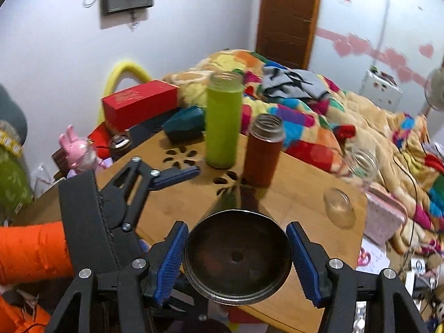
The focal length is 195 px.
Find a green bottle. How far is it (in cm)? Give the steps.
Pixel: (223, 123)
Opposite edges: (205, 118), (240, 121)
Size in pixels = sqrt((240 - 205)^2 + (121 - 118)^2) = 35 px
True size: about 6.2 cm
Distance = focal length * true size / size in pixels = 195 * 6.2 / 35 = 34.5 cm
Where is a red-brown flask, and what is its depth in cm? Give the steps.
Pixel: (264, 151)
Opposite edges: (246, 148), (279, 154)
Size in pixels = sqrt((279 - 246)^2 + (154 - 148)^2) = 34 px
True size: about 5.7 cm
Distance = focal length * true size / size in pixels = 195 * 5.7 / 34 = 32.7 cm
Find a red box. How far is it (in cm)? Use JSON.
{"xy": [140, 104], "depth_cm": 58.3}
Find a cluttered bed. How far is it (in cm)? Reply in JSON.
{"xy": [349, 119], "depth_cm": 69.1}
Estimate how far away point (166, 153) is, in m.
0.41
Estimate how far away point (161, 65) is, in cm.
141.7
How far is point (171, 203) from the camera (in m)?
0.32
